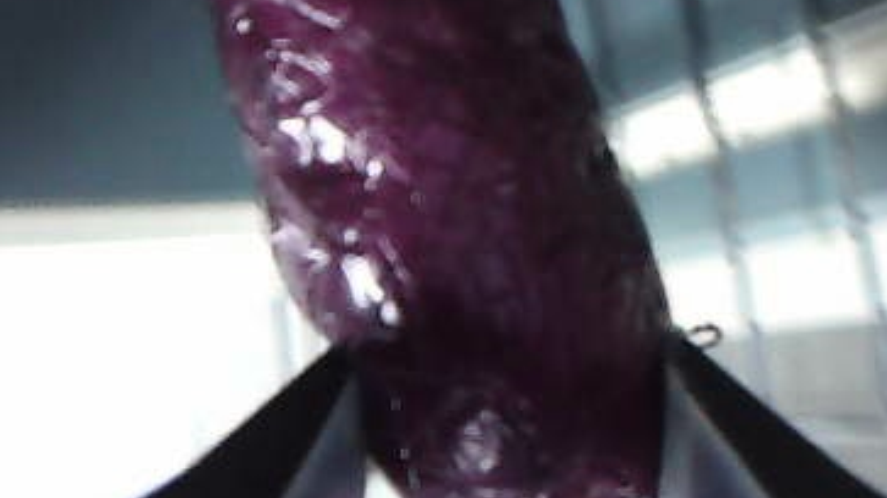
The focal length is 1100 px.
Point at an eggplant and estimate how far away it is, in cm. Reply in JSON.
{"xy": [433, 206], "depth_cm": 10.6}
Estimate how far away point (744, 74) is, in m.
0.26
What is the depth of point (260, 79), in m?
0.11
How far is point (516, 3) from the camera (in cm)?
11.2
